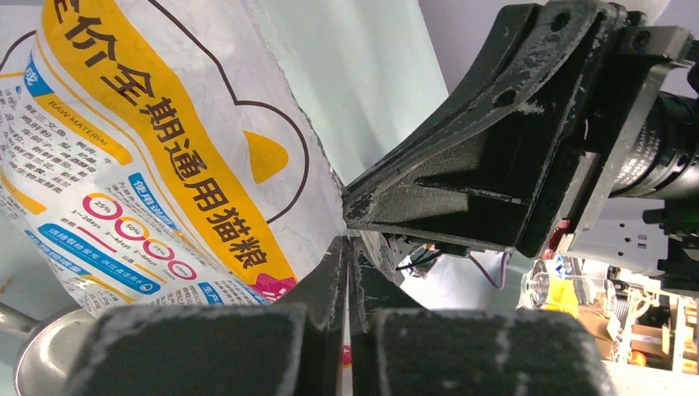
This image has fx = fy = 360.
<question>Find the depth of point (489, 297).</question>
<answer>832 mm</answer>
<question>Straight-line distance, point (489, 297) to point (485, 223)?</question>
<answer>750 mm</answer>
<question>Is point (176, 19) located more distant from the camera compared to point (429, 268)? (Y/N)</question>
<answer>N</answer>
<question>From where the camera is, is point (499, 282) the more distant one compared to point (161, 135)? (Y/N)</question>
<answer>Y</answer>
